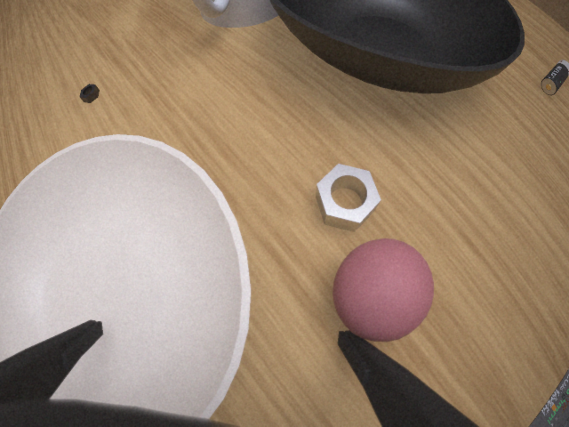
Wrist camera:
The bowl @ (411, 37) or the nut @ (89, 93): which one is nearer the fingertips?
The nut.
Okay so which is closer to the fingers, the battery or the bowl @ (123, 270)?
The bowl.
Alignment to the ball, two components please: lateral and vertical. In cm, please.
5.6 cm right / 2.8 cm up.
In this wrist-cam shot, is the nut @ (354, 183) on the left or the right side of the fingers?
Right.
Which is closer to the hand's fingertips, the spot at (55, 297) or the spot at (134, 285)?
The spot at (134, 285).
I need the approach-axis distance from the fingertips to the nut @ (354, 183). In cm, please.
Approx. 2.3 cm.
